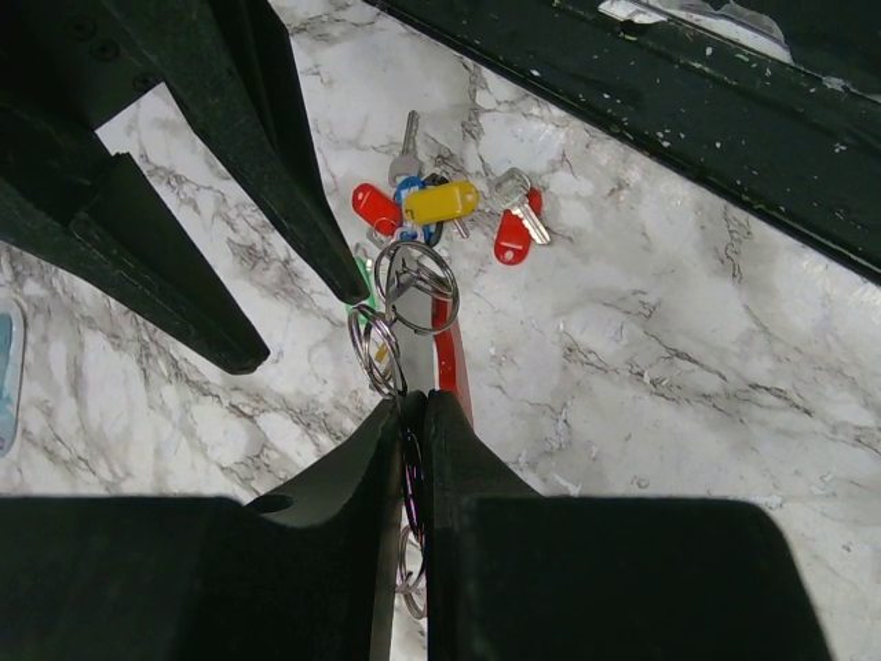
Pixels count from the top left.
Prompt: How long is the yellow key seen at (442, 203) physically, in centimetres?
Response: Approximately 5.0 centimetres

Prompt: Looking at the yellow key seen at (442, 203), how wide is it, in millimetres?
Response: Approximately 23 millimetres

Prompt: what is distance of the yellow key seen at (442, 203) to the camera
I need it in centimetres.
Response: Approximately 34.2 centimetres

